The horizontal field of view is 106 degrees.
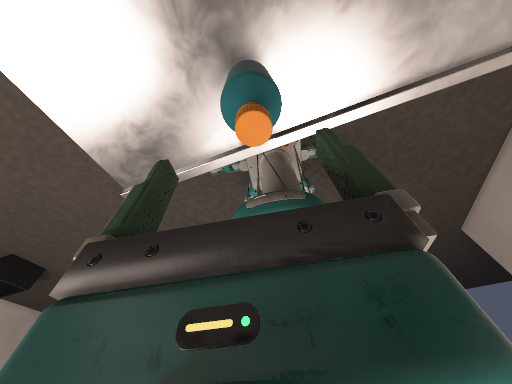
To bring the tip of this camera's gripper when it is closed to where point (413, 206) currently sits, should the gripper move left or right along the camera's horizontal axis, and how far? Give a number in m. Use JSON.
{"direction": "right", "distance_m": 0.069}

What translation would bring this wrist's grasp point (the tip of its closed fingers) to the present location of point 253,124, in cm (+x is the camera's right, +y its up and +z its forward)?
(0.8, 2.8, 1.1)

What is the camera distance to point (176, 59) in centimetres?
27.0

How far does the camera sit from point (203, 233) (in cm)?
6.6

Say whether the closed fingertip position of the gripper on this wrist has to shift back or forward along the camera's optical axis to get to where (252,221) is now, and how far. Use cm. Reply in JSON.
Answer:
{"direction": "back", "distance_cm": 8.4}

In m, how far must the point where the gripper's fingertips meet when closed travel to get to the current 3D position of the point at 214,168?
0.23

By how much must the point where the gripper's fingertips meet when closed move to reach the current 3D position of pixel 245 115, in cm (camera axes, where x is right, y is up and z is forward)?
(0.2, 3.4, 0.6)

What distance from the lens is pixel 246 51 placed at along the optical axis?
0.27m

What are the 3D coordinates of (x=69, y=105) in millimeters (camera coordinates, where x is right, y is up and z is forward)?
(-287, 133, 299)

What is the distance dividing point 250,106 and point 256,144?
3.1cm

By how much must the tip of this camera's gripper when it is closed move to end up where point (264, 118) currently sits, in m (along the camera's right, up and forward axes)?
(0.017, 0.032, 0.008)

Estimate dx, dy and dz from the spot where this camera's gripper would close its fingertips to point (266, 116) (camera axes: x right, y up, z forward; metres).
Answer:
(0.019, 0.033, 0.007)

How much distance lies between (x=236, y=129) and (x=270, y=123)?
29mm

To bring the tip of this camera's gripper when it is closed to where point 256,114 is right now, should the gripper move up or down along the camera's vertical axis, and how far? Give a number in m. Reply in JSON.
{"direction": "up", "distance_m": 0.034}

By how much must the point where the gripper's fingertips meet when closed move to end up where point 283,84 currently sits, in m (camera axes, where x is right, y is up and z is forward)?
(0.052, 0.136, 0.147)

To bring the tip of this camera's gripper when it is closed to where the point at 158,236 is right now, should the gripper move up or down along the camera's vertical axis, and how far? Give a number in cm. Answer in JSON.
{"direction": "down", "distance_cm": 4.3}

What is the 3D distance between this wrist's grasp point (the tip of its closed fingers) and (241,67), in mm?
133

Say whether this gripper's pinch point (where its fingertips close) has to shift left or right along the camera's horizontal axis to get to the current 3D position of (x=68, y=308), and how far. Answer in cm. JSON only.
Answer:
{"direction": "left", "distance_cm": 4.1}

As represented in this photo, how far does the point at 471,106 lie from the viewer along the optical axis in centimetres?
120.2

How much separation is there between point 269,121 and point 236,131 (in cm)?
2.9
